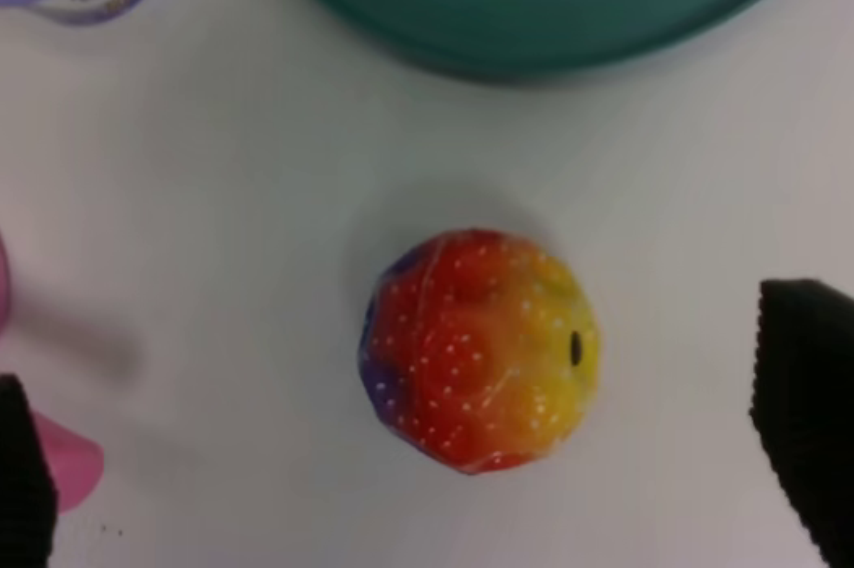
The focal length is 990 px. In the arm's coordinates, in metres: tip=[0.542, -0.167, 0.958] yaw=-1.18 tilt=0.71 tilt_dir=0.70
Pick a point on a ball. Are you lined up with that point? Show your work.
Ball: pixel (481, 348)
Spot straight below the gripper: (553, 442)
Error right in the picture ≈ -0.016 m
Error up in the picture ≈ 0.023 m
Picture right, in the arm's axes = (cos(yaw), sin(yaw)) = (cos(-1.18), sin(-1.18)) = (0.381, -0.925)
Picture up, in the arm's axes = (-sin(yaw), cos(yaw)) = (0.925, 0.381)
Move = error right · picture right + error up · picture up = -0.016 · (0.381, -0.925) + 0.023 · (0.925, 0.381) = (0.015, 0.024) m
Target = tip + move = (0.542, -0.167) + (0.015, 0.024) = (0.557, -0.143) m
Distance to move = √(0.015² + 0.024²) = 0.028 m
Lined up (within 0.02 m)? 0.028 ≥ 0.02, so no
